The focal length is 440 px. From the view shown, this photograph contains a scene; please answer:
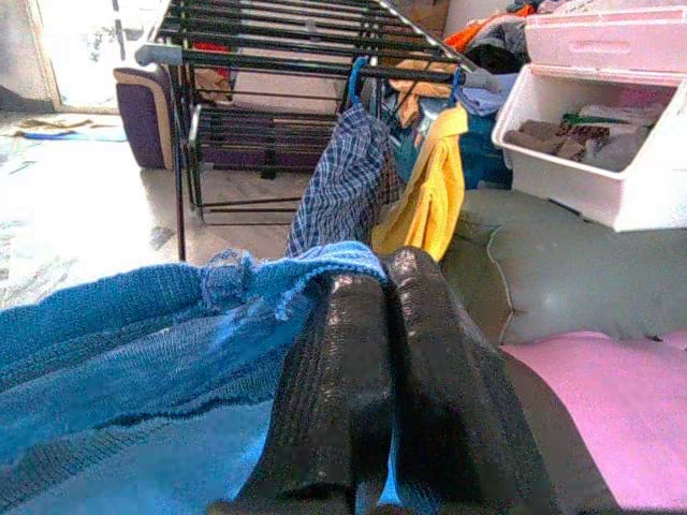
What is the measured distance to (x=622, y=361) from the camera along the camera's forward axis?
2.384 feet

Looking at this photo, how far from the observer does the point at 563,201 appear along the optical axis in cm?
95.5

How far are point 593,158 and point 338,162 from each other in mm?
615

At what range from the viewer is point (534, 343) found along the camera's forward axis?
0.729m

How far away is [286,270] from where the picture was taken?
3.67 inches

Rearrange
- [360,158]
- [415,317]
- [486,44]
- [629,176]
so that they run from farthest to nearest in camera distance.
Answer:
[486,44]
[629,176]
[360,158]
[415,317]

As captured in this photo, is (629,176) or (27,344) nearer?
(27,344)

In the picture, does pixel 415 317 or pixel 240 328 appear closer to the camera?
pixel 415 317

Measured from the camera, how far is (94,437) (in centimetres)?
10.4

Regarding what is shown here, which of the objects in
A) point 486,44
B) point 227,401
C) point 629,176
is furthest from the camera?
point 486,44

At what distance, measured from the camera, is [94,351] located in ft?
0.356

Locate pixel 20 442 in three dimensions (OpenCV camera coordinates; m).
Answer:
(-0.077, 0.046, 0.104)

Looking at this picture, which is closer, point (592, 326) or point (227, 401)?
point (227, 401)

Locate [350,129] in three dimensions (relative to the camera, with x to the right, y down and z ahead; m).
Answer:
(0.012, -0.180, 0.638)

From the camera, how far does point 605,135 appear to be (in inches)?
37.09

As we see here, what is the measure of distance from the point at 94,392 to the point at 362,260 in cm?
7.4

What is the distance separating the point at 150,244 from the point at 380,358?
1668mm

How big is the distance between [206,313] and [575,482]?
671 millimetres

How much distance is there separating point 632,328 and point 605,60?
1.773 feet

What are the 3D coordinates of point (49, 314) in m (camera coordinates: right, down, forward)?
(-0.072, 0.016, 0.107)

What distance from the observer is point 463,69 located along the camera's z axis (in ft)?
2.184

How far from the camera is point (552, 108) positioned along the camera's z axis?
3.357 ft
